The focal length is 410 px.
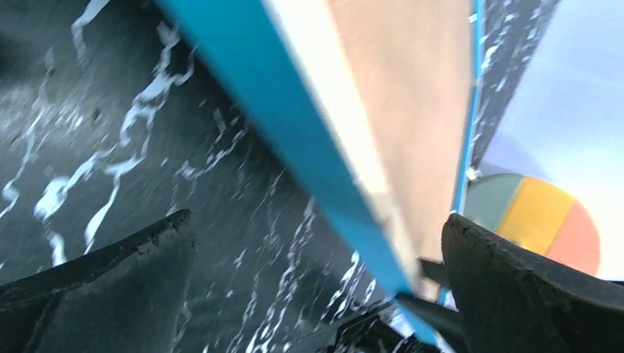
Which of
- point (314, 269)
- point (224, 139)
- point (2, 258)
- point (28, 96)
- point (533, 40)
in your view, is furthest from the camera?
point (533, 40)

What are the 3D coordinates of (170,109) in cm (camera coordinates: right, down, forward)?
(-7.6, -3.6, 22.4)

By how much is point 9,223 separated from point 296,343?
1.233 feet

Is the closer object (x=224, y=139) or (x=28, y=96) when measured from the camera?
(x=28, y=96)

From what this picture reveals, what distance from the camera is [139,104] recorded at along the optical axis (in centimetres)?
20.8

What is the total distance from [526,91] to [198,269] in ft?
2.50

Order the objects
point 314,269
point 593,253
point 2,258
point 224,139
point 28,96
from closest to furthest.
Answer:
point 28,96 < point 2,258 < point 224,139 < point 314,269 < point 593,253

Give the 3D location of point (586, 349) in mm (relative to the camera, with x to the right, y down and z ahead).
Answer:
(46, 29, 66)

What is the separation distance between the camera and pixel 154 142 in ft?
0.74

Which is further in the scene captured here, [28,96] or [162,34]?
[162,34]

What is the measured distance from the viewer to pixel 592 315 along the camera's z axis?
0.07 m

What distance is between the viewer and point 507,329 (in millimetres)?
95

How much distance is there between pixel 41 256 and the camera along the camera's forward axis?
8.10 inches

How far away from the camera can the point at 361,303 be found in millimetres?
614

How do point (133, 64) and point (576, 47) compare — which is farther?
point (576, 47)

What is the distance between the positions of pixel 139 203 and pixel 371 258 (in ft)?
0.44

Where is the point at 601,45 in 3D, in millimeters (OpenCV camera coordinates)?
(540, -245, 735)

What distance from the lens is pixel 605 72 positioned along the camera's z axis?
28.73 inches

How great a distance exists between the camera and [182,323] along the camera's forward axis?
31.4 centimetres

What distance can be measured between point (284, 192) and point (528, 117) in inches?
26.22

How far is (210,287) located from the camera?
32.0 cm

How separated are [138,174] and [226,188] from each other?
0.226 feet

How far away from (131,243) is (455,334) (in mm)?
170
